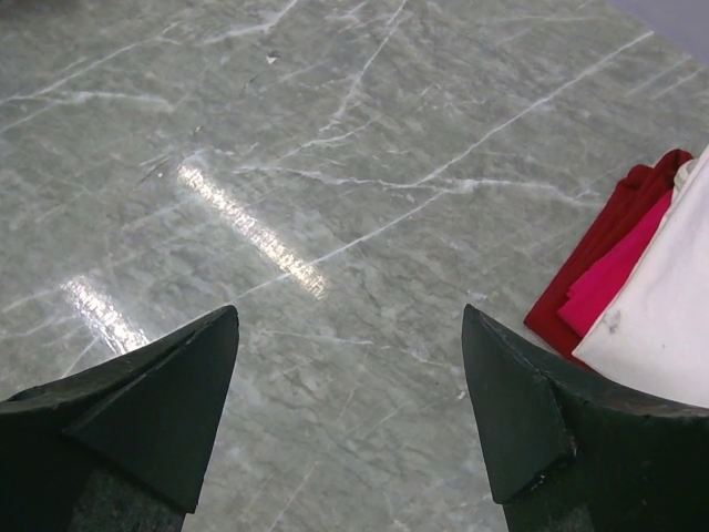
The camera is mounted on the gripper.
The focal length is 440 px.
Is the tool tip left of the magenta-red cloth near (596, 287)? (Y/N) Y
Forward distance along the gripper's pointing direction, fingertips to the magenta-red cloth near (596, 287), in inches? About 4.9in, forward only.
